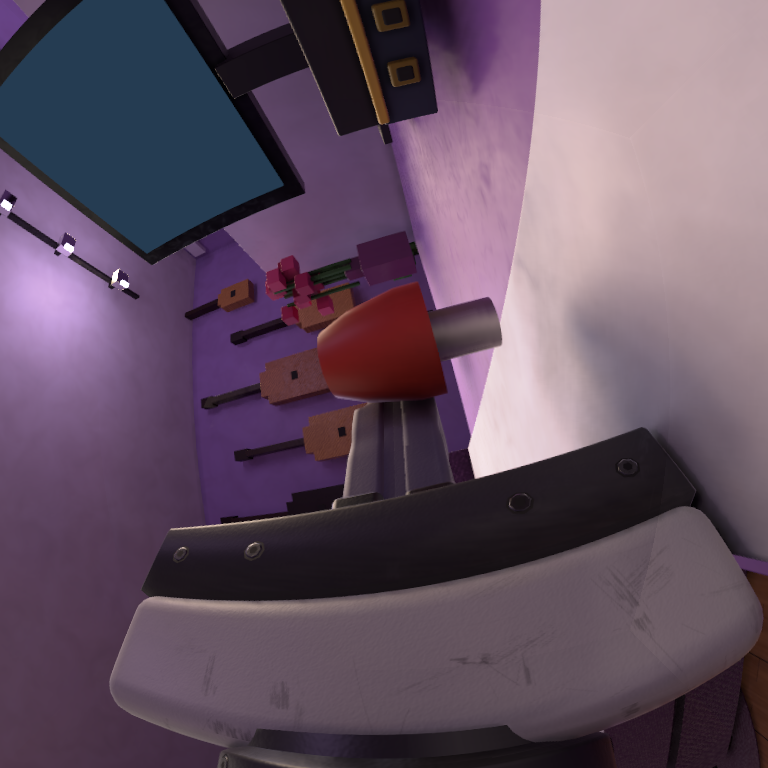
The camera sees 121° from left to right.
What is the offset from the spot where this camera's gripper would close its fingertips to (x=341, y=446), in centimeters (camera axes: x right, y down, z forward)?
(-44.2, 64.2, 353.0)

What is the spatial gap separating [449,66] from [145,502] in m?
4.170

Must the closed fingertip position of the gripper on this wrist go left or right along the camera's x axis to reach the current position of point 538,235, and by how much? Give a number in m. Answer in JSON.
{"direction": "right", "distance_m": 0.039}

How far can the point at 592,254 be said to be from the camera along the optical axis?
6.7cm

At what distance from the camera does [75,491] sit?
2.296m

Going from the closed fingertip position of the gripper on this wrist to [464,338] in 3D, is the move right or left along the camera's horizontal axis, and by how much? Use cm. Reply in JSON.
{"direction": "right", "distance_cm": 1.7}

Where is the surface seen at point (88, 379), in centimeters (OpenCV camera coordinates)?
(-290.8, -4.4, 275.8)

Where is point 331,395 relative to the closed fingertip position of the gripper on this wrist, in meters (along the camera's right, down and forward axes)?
(-0.596, 0.130, 3.907)

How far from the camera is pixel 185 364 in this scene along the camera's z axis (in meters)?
4.463

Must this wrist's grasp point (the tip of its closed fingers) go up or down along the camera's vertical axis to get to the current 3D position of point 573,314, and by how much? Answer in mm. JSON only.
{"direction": "up", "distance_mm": 18}

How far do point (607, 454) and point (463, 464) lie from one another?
101.1cm

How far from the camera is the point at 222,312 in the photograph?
4722 millimetres

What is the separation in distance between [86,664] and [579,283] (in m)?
3.768

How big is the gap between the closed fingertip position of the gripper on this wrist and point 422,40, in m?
0.219

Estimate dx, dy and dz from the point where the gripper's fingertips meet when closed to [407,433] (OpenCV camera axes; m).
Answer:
(0.001, 0.015, -0.050)

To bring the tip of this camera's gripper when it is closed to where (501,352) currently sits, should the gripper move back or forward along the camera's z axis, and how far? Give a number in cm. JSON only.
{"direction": "forward", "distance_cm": 5.1}

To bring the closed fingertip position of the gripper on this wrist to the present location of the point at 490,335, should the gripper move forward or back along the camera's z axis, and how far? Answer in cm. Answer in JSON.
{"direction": "back", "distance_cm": 4.9}

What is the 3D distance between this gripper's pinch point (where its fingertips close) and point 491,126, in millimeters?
180

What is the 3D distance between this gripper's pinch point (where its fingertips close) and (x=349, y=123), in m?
0.205

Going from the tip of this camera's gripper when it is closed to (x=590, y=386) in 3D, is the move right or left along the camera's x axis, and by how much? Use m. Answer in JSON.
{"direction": "right", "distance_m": 0.050}
